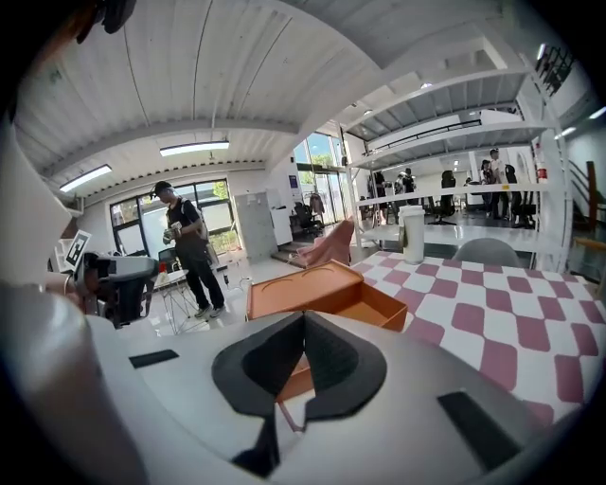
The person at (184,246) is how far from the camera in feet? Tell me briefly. Estimated at 4.6 ft.
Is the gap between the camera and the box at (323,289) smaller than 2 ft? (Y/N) Y
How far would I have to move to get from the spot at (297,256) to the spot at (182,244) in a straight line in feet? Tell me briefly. ~7.7 ft
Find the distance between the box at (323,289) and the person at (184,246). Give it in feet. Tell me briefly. approx 6.1 ft
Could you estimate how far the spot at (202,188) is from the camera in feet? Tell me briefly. 11.9 ft.
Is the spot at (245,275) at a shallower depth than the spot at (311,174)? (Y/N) Y
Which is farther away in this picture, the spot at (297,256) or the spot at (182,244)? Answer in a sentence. The spot at (297,256) is the more distant one.
